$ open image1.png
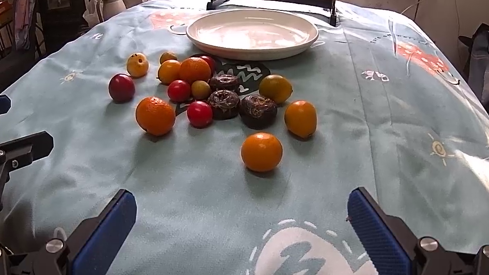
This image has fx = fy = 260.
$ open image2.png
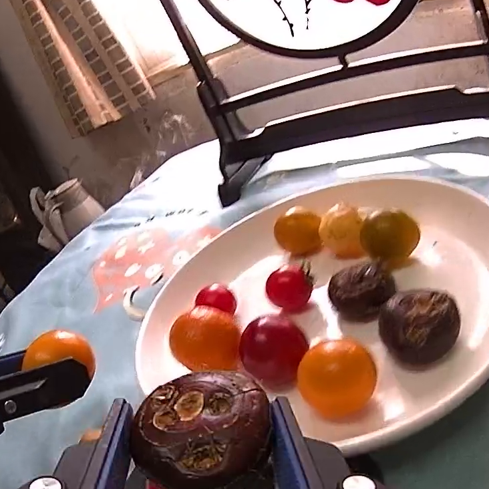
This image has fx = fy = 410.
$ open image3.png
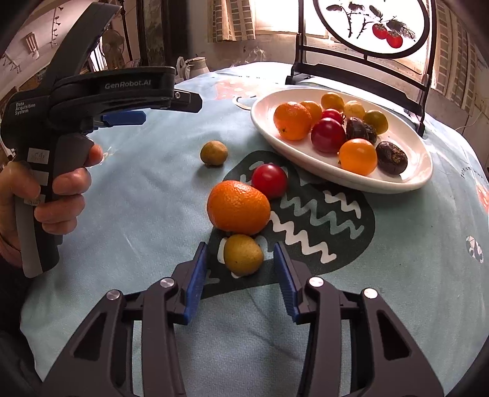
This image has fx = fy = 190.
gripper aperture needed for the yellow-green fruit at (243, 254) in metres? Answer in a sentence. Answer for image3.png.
It's about 0.025 m across.
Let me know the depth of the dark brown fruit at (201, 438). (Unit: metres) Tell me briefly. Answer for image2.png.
Estimated at 0.104 m.
